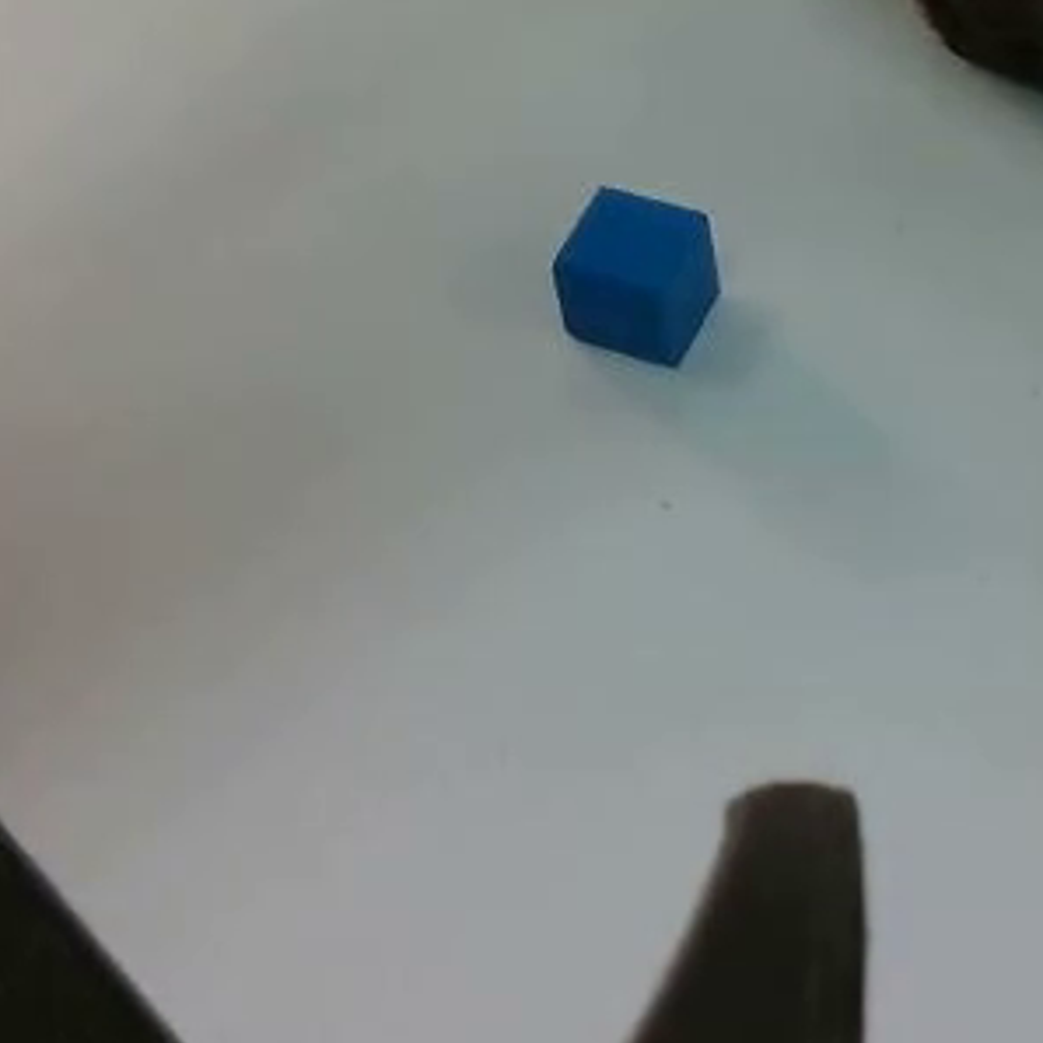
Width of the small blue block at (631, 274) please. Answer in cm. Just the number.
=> 4.1
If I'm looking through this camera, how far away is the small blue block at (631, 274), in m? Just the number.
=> 0.497
